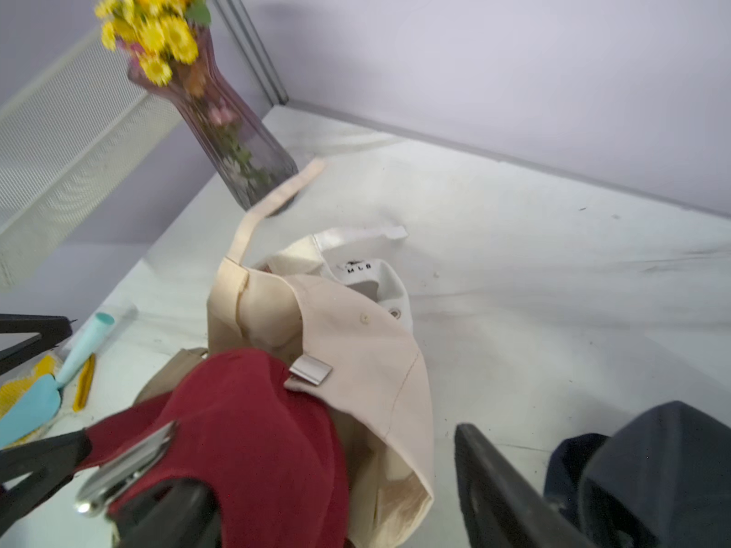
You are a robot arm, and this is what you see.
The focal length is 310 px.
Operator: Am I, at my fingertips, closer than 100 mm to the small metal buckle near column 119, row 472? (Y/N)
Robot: Y.
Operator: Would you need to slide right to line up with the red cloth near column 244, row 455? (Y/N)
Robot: N.
